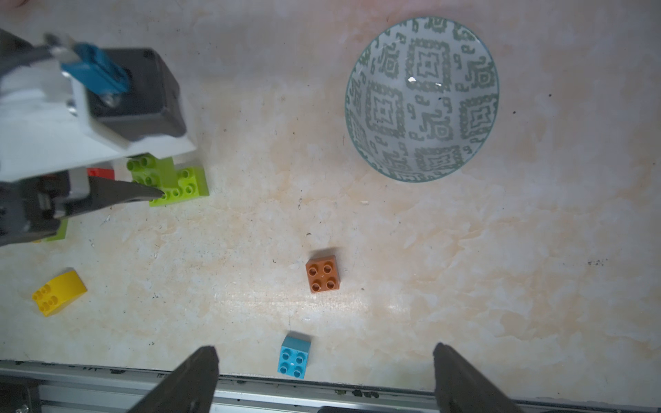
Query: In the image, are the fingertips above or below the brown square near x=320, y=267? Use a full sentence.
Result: The fingertips appear below the brown square near x=320, y=267 in the image.
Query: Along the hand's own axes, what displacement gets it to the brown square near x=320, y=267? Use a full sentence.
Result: The TCP reaches the brown square near x=320, y=267 after a tool-frame translation of 8 millimetres left, 64 millimetres down and 135 millimetres forward.
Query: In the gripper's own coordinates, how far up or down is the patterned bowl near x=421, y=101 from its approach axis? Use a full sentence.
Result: In the end effector's frame, the vertical correction needed to align with the patterned bowl near x=421, y=101 is 83 millimetres up.
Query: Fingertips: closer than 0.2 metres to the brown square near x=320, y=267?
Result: Yes
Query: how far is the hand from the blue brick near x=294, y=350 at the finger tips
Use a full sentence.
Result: The straight-line distance between the gripper tips and the blue brick near x=294, y=350 is 189 millimetres.
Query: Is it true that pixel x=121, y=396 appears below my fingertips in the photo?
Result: Yes.
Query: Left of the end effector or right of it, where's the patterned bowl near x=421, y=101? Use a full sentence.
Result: The patterned bowl near x=421, y=101 is positioned to the gripper's right.
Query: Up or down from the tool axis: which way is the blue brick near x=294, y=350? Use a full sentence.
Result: To aim directly at the blue brick near x=294, y=350, the end effector must shift, in its own frame, down.
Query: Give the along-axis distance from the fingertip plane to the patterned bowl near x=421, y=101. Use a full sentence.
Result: Along the tool axis, the patterned bowl near x=421, y=101 sits beyond the tool tip by 175 millimetres.
